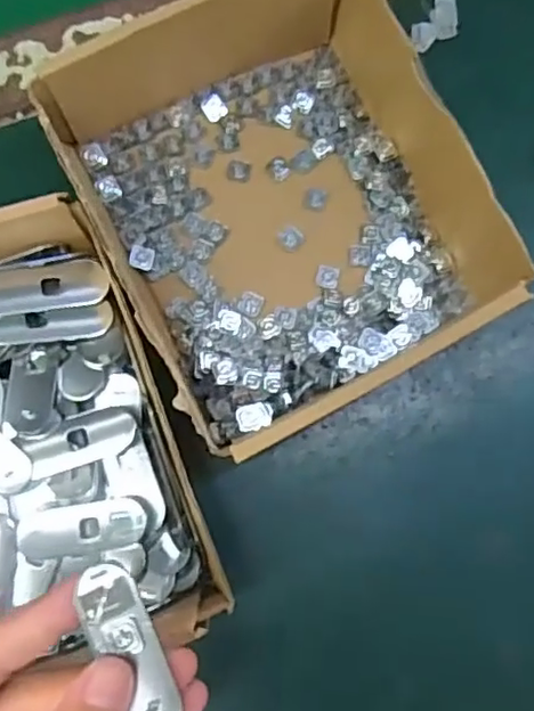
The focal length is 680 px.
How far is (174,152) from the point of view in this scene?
1.022 ft

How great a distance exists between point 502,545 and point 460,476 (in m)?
0.04

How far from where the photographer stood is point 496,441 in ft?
0.99

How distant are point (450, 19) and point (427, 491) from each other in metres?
0.23

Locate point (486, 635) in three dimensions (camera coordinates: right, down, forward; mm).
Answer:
(99, 127, 301)

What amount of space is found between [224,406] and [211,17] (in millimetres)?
157

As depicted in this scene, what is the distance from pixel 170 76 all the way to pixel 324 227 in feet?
0.31

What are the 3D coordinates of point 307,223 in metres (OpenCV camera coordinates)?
(0.018, -0.060, 0.309)

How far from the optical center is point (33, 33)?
321 millimetres

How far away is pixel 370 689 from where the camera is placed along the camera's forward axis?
0.30 metres

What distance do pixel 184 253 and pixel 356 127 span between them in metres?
0.10

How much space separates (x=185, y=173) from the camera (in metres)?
0.31

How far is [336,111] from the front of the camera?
316 mm

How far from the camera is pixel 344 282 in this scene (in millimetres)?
303

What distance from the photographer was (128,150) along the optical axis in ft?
1.02

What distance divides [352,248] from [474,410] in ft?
0.30

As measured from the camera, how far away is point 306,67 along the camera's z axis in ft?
1.05

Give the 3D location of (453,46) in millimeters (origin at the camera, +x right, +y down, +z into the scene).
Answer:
(92, -152, 334)
